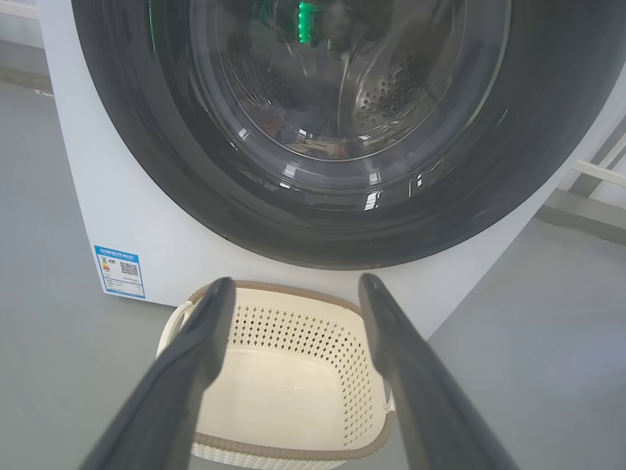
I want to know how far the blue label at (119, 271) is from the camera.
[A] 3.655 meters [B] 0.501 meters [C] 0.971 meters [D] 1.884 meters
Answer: B
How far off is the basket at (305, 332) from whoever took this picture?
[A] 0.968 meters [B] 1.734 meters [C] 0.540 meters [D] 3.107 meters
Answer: C
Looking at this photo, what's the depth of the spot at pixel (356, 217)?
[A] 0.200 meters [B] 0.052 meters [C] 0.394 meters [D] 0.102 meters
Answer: C
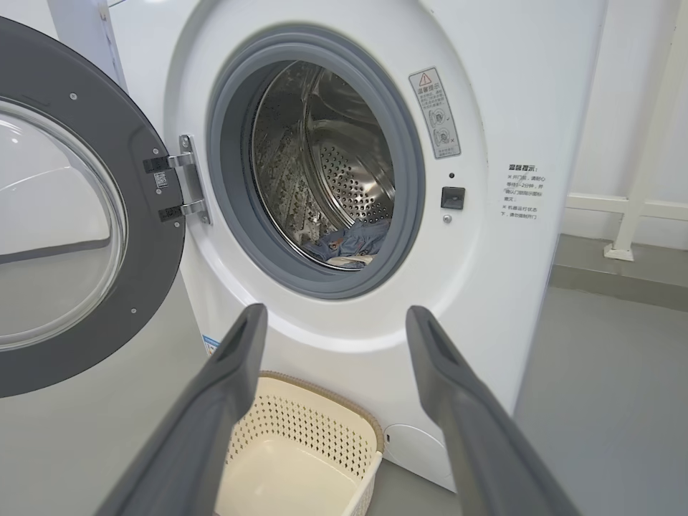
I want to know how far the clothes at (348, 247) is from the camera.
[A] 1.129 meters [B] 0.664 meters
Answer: B
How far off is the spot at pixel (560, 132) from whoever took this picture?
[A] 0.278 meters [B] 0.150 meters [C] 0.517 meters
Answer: A
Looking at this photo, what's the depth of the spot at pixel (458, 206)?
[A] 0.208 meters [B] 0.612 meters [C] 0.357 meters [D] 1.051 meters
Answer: C
